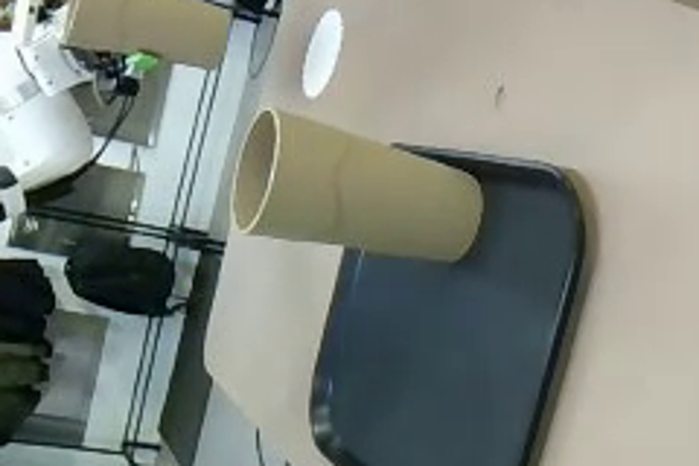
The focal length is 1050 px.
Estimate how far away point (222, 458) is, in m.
4.014
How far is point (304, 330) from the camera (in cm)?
101.0
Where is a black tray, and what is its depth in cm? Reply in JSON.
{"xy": [441, 353], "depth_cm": 74.5}
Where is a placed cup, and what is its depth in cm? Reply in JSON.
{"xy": [324, 184], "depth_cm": 66.0}
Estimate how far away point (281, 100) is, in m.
1.183
